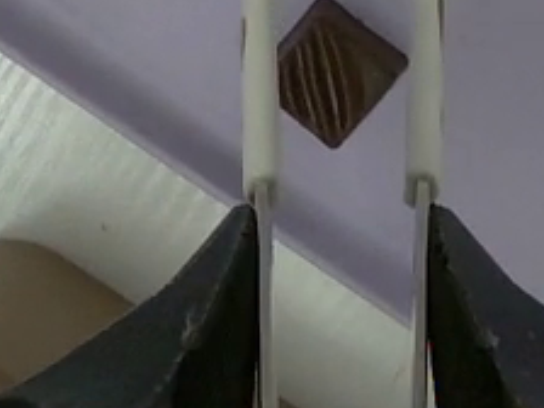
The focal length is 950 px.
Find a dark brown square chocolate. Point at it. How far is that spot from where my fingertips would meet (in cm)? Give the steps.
Where the fingertips would meet: pixel (340, 225), depth: about 14.9 cm
Dark brown square chocolate: pixel (338, 66), depth: about 21.3 cm
Forward = object depth - fingertip depth = 21.3 - 14.9 = 6.4 cm
Right of the fingertips: about -0.1 cm
Down from the fingertips: about -2.7 cm
Total distance = sqrt(forward^2 + right^2 + down^2) = sqrt(6.4^2 + (-0.1)^2 + (-2.7)^2) = 6.9 cm
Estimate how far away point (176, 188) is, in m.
0.236
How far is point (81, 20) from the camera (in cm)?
22.4
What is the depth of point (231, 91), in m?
0.228
